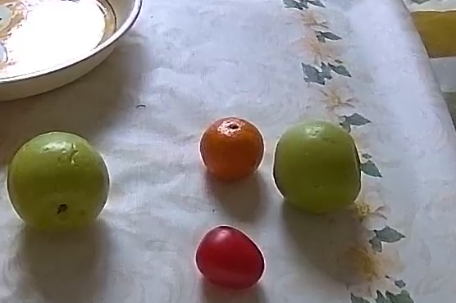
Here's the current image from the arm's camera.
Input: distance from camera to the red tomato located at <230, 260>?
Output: It's roughly 0.301 m from the lens.
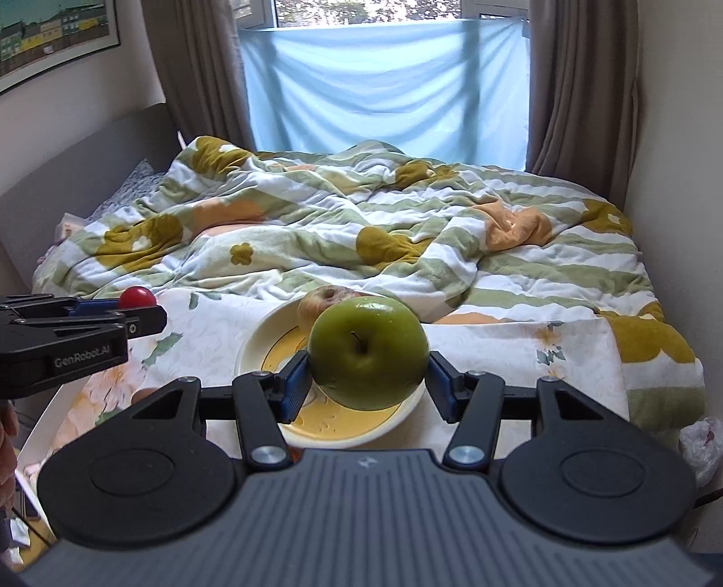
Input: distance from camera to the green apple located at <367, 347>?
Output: It's roughly 0.114 m from the lens.
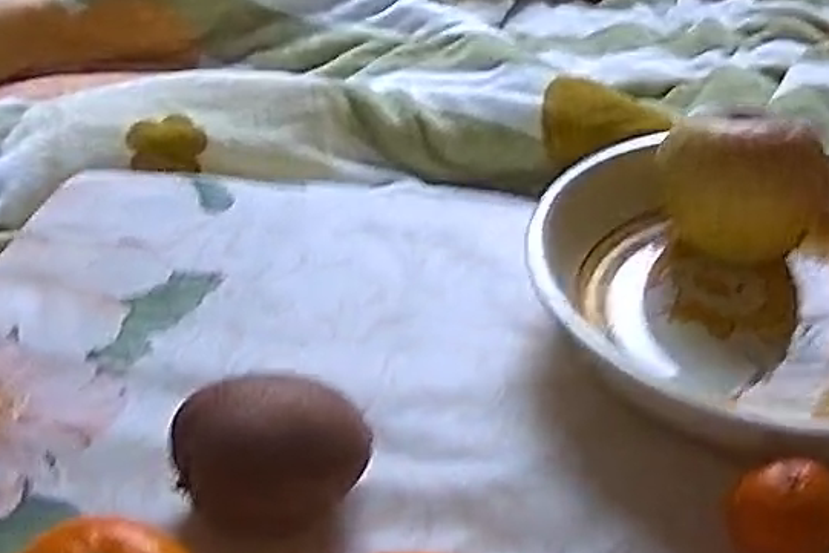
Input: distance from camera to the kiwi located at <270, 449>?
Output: It's roughly 0.341 m from the lens.
